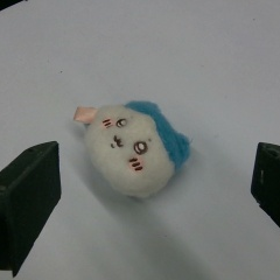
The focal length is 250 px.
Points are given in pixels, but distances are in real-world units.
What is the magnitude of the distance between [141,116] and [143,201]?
0.176 feet

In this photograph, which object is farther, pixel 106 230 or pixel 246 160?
pixel 246 160

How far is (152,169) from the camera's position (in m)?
0.138

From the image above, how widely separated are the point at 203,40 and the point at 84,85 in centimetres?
11.7

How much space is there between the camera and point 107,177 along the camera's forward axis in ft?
0.476

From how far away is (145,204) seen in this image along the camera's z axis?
6.28 inches

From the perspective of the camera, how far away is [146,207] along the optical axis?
159 millimetres

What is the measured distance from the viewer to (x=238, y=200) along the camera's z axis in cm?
16.0

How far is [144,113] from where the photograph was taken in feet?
0.507

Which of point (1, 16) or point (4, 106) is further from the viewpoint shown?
point (1, 16)

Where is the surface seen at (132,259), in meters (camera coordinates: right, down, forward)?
(-0.004, 0.068, 0.144)

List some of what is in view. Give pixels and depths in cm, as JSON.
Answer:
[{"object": "plush toy", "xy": [138, 148], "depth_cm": 14.1}]

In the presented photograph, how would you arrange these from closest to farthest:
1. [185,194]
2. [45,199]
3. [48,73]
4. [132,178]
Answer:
[45,199] → [132,178] → [185,194] → [48,73]

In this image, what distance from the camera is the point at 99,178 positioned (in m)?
0.169

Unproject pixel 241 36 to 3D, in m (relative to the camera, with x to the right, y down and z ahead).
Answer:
(0.094, -0.095, 0.235)

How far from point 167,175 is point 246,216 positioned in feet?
0.188

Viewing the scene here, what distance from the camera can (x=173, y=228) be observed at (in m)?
0.152

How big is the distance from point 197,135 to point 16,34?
0.200 meters
